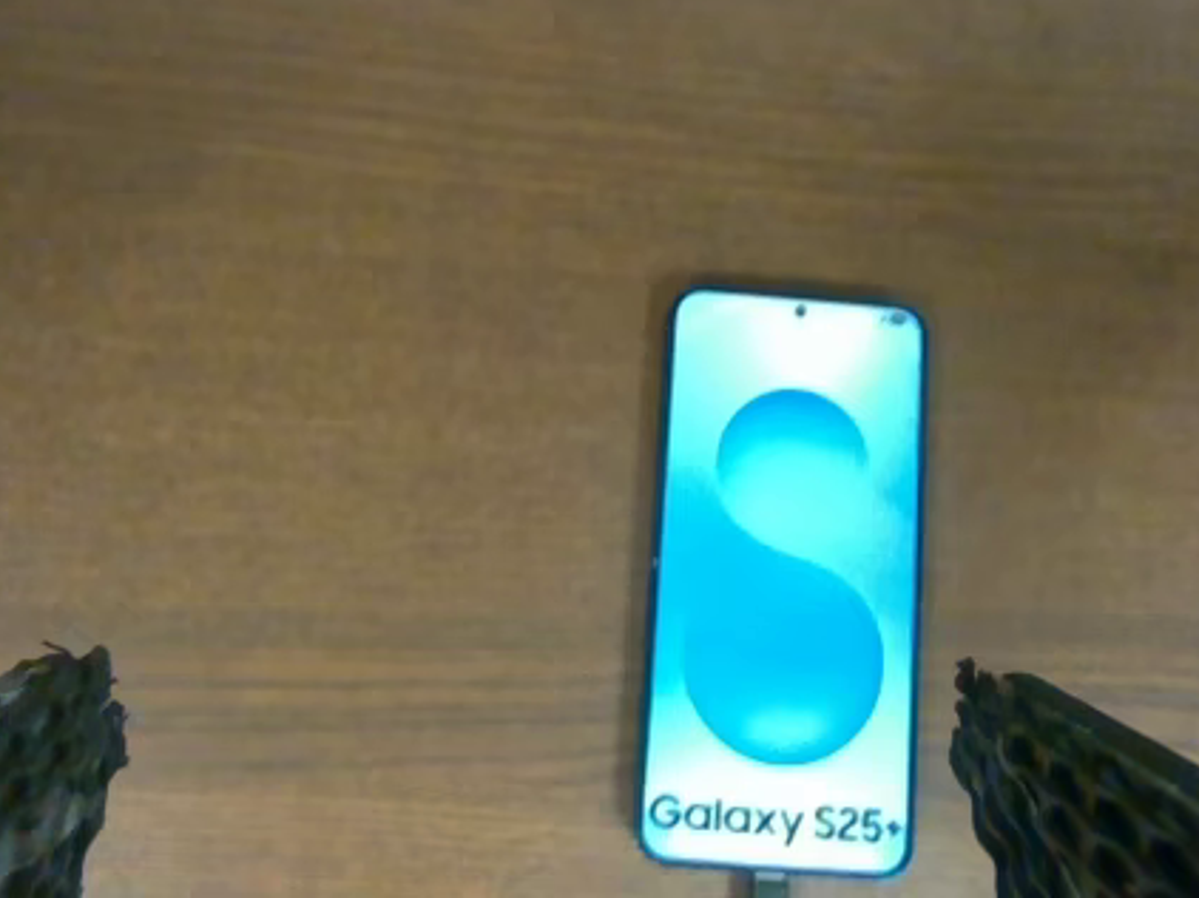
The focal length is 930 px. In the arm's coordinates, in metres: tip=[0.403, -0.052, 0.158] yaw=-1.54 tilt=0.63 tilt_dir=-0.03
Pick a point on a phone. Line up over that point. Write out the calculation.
Phone: pixel (785, 615)
Going straight down, the gripper lands at: (524, 611)
Gap right in the picture ≈ 0.073 m
Gap up in the picture ≈ 0.000 m
Picture right, in the arm's axes = (cos(yaw), sin(yaw)) = (cos(-1.54), sin(-1.54)) = (0.031, -1.000)
Picture up, in the arm's axes = (-sin(yaw), cos(yaw)) = (1.000, 0.031)
Move = gap right * picture right + gap up * picture up = 0.073 * (0.031, -1.000) + 0.000 * (1.000, 0.031) = (0.002, -0.073) m
New position = tip + move = (0.403, -0.052) + (0.002, -0.073) = (0.405, -0.125) m
Length of the move = sqrt(0.002^2 + (-0.073)^2) = 0.073 m
Lined up before the move (within 0.02 m)? 0.073 >= 0.02, so no
